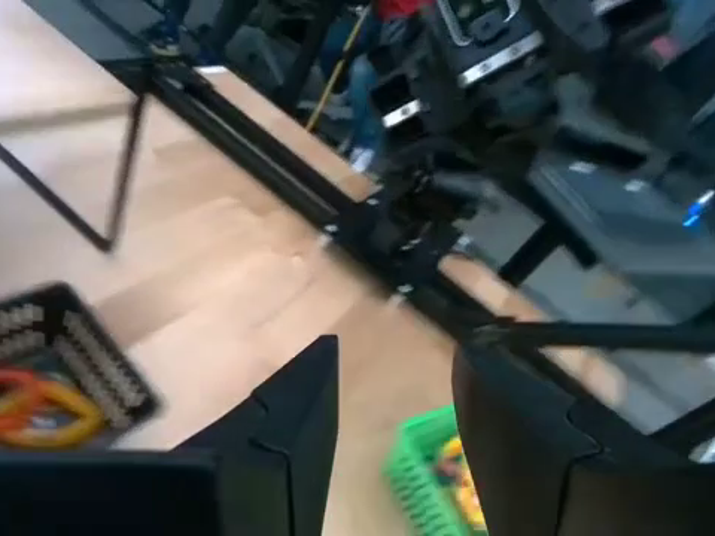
dist point column 297, row 97 to point column 148, row 276? (in inches) Answer in a sentence.
I get 86.0 inches.
dist point column 24, row 128 to point column 392, row 304? (in inches) Answer in a sentence.
I get 15.0 inches.
dist point column 313, row 374 to point column 438, row 282? (in inches) Answer in a sentence.
I get 20.4 inches.
Let me know the depth of point column 219, row 359. (in inches) Tell me briefly.
About 15.2 inches.
Let me know the depth of point column 392, row 304. (in inches) Answer in a sentence.
It's about 21.6 inches away.
What distance separates point column 148, row 276 from the camera? (in inches) Tell me briefly.
16.0 inches.
Is point column 438, row 282 farther from the camera than point column 24, row 128, or is it the other way around? Answer in a sentence.
I'd go with point column 438, row 282.
